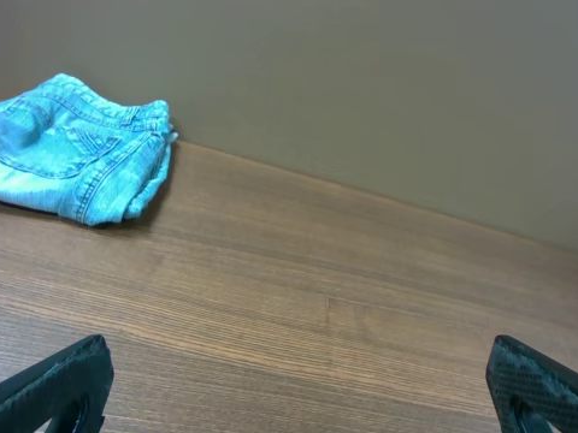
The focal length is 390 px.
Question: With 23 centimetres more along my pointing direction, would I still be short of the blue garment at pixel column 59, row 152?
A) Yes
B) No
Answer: A)

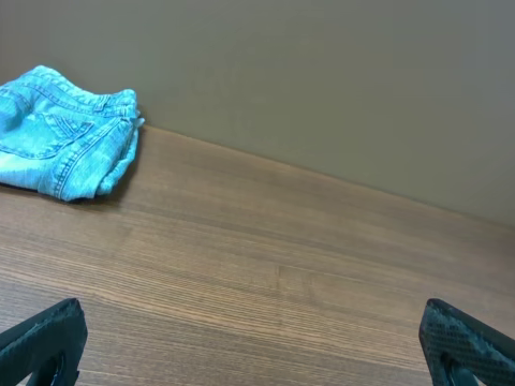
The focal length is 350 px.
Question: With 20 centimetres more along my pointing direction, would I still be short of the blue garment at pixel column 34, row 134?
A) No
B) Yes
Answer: B)

